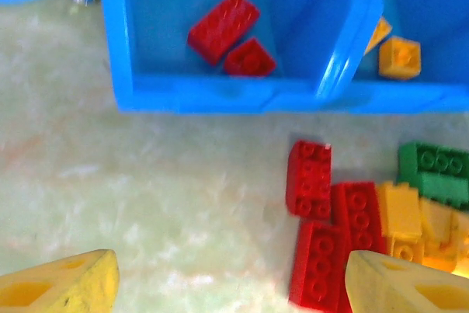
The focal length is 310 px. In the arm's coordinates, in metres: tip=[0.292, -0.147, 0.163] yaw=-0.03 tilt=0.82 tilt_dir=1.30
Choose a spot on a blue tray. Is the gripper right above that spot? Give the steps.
Blue tray: at (320, 9)
Spot straight below the gripper: (183, 241)
Error right in the image ≈ 0.079 m
Error up in the image ≈ 0.161 m
Image right, in the arm's axes = (cos(yaw), sin(yaw)) = (cos(-0.03), sin(-0.03)) = (1.000, -0.030)
Image up, in the arm's axes = (-sin(yaw), cos(yaw)) = (0.030, 1.000)
Move = error right · image right + error up · image up = 0.079 · (1.000, -0.030) + 0.161 · (0.030, 1.000) = (0.084, 0.159) m
Goal = tip + move = (0.292, -0.147) + (0.084, 0.159) = (0.376, 0.012) m
Distance to move = √(0.084² + 0.159²) = 0.180 m
Lined up (within 0.02 m)? 0.180 ≥ 0.02, so no
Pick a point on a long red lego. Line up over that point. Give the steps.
Long red lego: at (320, 250)
Spot straight below the gripper: (183, 241)
Error right in the image ≈ 0.104 m
Error up in the image ≈ -0.005 m
Image right, in the arm's axes = (cos(yaw), sin(yaw)) = (cos(-0.03), sin(-0.03)) = (1.000, -0.030)
Image up, in the arm's axes = (-sin(yaw), cos(yaw)) = (0.030, 1.000)
Move = error right · image right + error up · image up = 0.104 · (1.000, -0.030) + (-0.005) · (0.030, 1.000) = (0.104, -0.008) m
Goal = tip + move = (0.292, -0.147) + (0.104, -0.008) = (0.396, -0.155) m
Distance to move = √(0.104² + (-0.008)²) = 0.104 m
Lined up to begin with (within 0.02 m)? 0.104 ≥ 0.02, so no
